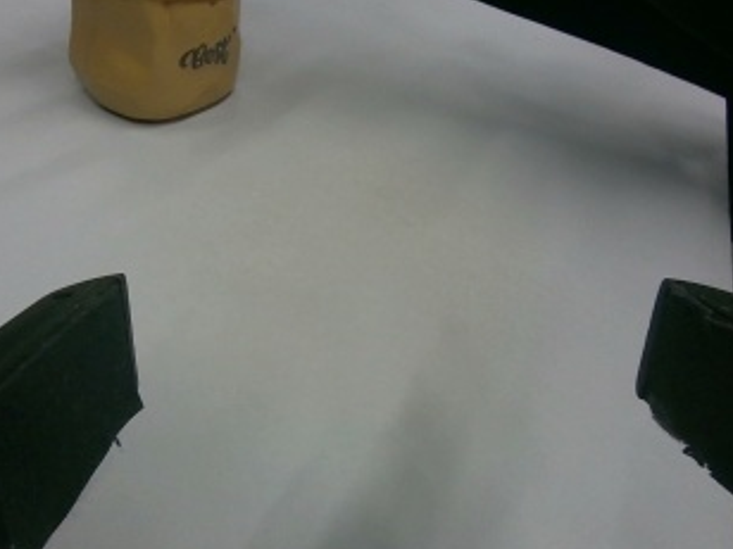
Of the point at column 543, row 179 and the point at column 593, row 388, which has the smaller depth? The point at column 593, row 388 is in front.
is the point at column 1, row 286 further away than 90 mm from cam Yes.
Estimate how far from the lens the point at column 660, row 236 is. Close to 288 mm.
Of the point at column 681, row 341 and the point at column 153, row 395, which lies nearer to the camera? Going with the point at column 681, row 341.
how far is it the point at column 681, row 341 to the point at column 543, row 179 About 236 mm.
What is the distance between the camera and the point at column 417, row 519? It's roughly 150 mm from the lens.
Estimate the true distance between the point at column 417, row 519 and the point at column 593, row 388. I'd say 92 mm.
